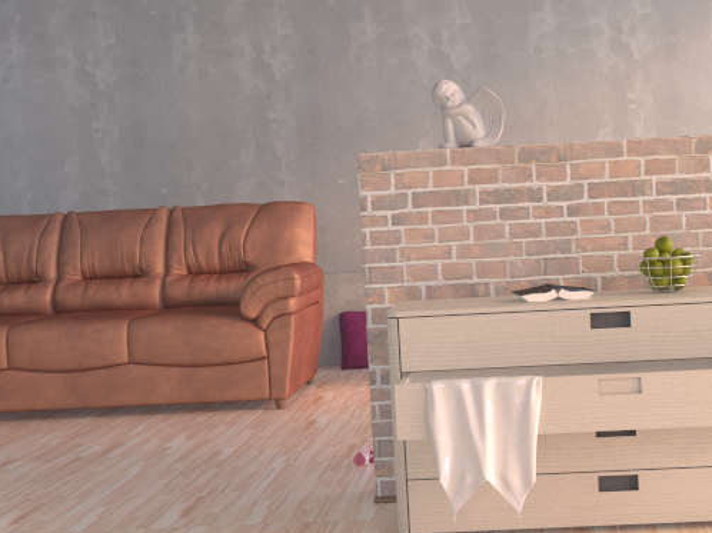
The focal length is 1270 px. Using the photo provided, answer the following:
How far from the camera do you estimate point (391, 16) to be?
24.3 ft

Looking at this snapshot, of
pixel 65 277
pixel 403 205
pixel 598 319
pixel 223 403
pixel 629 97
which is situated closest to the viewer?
pixel 598 319

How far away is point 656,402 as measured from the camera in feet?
10.1

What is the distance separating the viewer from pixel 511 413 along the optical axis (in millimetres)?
3117

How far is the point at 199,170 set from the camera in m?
7.60

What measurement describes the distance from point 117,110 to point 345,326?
1.89 metres

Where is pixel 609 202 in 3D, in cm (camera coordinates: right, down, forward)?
(75, -19, 372)

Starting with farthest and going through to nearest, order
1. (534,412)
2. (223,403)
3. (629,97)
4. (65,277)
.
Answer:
(629,97)
(65,277)
(223,403)
(534,412)

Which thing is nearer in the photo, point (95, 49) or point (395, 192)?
point (395, 192)

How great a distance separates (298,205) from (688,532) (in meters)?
3.70

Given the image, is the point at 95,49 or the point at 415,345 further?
the point at 95,49

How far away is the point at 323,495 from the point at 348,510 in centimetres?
25

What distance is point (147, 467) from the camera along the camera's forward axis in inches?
184

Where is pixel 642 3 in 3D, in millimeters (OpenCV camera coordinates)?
(1661, -1528, 7230)

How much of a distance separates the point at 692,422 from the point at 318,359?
147 inches

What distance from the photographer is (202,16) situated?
297 inches

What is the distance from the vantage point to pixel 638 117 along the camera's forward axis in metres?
7.27

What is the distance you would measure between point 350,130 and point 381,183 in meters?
3.72

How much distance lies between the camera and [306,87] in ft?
24.6

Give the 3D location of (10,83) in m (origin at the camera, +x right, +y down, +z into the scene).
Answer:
(-2.04, -1.09, 7.71)

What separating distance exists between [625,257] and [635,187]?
0.69 ft

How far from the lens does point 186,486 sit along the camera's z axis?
429 centimetres

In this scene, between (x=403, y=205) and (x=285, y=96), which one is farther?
(x=285, y=96)
